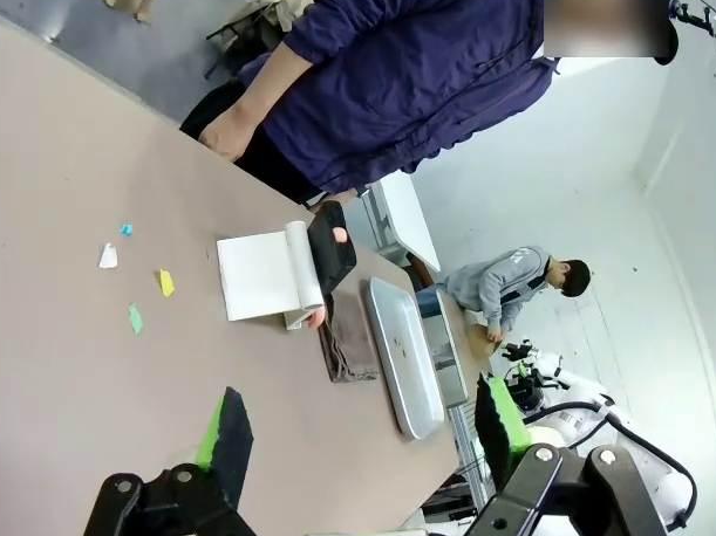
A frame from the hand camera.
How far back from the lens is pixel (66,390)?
Pixel (66,390) sits about 25.8 cm away.
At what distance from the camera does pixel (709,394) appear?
About 273.1 cm.
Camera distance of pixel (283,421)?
It's about 49.0 cm away.
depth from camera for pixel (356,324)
The camera is 78.4 cm from pixel (356,324).
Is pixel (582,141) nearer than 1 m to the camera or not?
no
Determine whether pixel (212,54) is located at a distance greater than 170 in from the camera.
no
